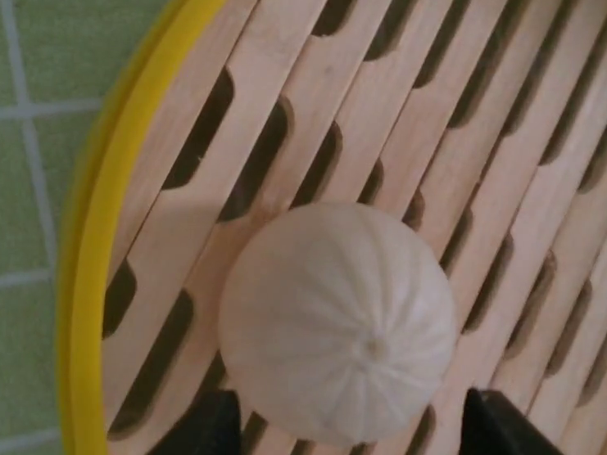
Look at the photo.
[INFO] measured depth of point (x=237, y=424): 10.9 cm
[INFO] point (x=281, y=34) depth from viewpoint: 16.8 cm
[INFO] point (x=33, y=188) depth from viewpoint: 17.0 cm
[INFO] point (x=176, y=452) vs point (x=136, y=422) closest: point (x=176, y=452)
